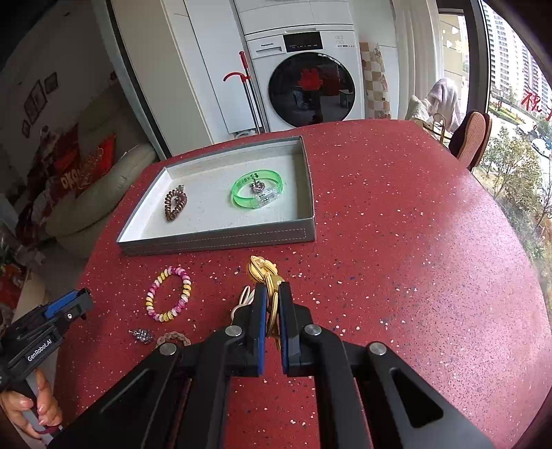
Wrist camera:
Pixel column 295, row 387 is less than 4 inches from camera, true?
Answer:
nope
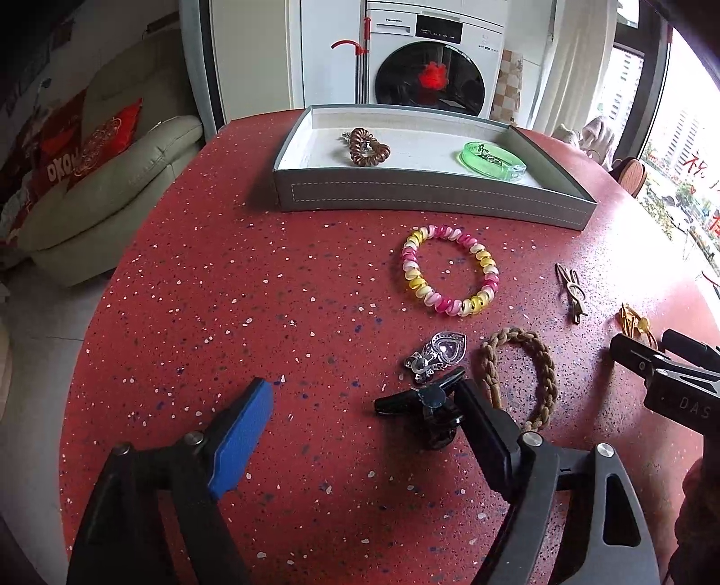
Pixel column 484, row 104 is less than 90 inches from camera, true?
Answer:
yep
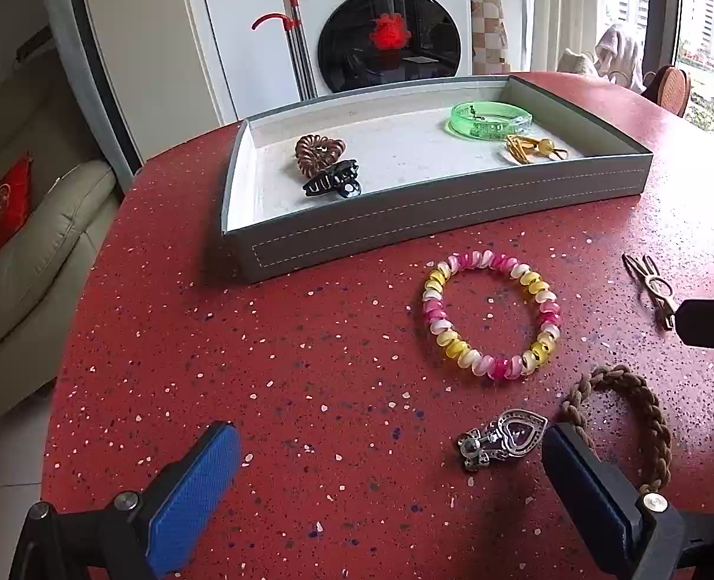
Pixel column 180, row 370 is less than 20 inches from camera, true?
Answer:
yep
